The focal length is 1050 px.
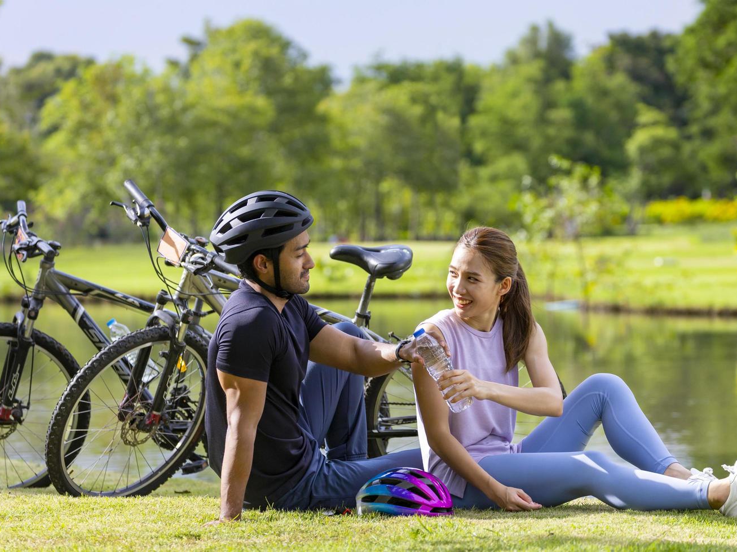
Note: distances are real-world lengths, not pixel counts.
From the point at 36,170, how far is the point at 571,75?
1852 inches

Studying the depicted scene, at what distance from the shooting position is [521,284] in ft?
13.3

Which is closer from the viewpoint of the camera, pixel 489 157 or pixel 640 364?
pixel 640 364

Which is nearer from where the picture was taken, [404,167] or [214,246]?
[214,246]

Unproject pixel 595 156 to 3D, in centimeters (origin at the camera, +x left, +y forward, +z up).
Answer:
(-1460, 6730, 768)

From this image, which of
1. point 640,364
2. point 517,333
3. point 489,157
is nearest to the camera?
point 517,333

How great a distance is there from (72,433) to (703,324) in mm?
13654

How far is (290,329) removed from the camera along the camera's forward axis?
12.0 ft

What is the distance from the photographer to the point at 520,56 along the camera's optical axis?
79.6 meters

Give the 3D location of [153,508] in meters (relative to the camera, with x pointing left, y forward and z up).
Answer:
(0.85, 4.19, -0.92)

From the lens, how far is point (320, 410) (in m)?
4.02

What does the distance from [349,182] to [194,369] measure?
151 ft

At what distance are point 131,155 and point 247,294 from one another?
3606 centimetres

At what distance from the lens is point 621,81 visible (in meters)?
72.4

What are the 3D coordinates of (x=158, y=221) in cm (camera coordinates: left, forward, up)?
(96, 482, 25)

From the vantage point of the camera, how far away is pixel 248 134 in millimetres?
40685

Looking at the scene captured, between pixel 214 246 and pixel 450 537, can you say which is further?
pixel 214 246

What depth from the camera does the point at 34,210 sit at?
47.6 meters

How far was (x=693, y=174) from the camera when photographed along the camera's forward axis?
199ft

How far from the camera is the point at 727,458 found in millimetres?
6914

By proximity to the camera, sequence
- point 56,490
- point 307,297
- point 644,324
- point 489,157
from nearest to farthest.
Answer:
point 56,490 → point 644,324 → point 307,297 → point 489,157

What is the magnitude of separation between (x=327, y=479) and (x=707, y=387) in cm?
720

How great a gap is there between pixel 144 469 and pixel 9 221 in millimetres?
2129
